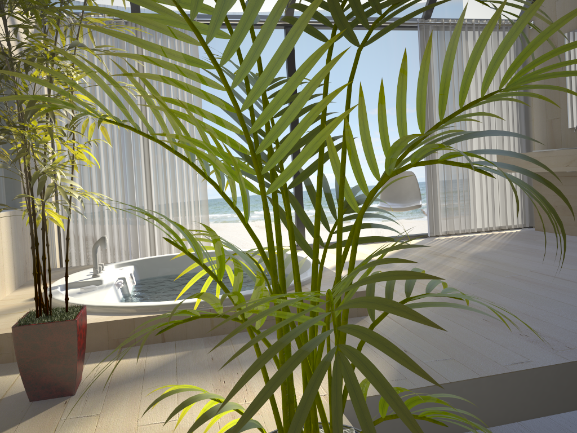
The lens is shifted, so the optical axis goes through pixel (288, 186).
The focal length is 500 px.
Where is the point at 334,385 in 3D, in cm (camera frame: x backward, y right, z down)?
(-49, 5, 20)

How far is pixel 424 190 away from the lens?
15.0 m

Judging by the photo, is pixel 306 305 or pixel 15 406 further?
pixel 15 406

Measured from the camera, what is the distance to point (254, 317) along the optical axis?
555mm

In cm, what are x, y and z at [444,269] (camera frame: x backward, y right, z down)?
(-339, 106, 56)

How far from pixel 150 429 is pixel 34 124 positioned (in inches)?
39.8

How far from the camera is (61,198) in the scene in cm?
405

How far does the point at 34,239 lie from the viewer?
1.80 m

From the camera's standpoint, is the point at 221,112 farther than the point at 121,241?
Yes

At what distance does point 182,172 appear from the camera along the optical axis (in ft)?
13.9

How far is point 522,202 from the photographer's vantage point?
500 cm

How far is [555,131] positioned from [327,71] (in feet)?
16.0

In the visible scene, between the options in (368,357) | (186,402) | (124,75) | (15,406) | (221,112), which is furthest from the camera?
(221,112)

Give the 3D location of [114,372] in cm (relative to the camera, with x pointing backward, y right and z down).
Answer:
(-189, -66, 71)

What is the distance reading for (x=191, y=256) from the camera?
28.4 inches

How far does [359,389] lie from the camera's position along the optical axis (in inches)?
18.9

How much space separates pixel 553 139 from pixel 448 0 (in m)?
4.73

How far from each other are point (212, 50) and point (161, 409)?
13.9 metres

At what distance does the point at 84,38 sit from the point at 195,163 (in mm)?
1340

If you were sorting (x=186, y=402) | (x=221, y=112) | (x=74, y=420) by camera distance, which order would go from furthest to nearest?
(x=221, y=112), (x=74, y=420), (x=186, y=402)

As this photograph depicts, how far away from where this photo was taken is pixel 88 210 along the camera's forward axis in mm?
4097

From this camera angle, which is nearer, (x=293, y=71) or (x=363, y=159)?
(x=293, y=71)

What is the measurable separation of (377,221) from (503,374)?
13.6 meters
